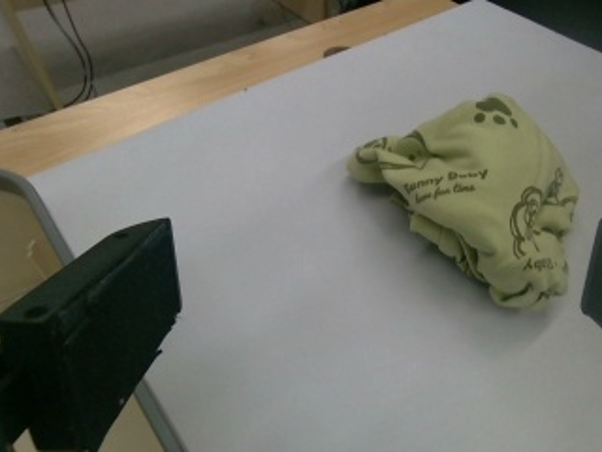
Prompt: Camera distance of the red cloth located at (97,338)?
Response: I don't see a red cloth.

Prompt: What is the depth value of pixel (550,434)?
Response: 0.209 m.

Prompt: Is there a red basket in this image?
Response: No.

